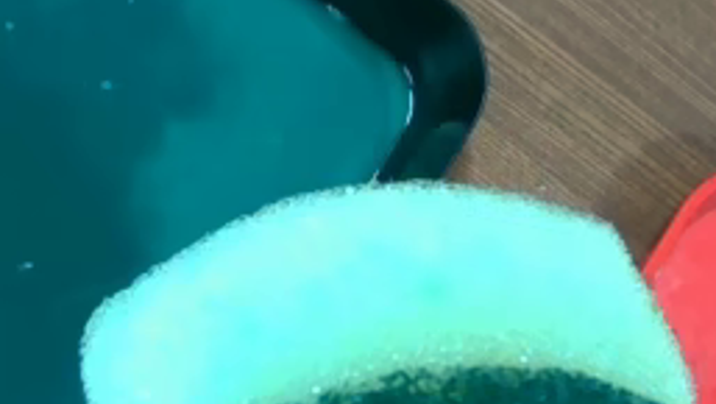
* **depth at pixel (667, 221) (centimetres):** 33.2
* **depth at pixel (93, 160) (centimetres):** 26.7
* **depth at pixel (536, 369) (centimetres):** 5.6
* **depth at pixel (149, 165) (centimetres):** 27.1
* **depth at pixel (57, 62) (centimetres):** 26.7
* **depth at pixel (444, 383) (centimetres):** 5.5
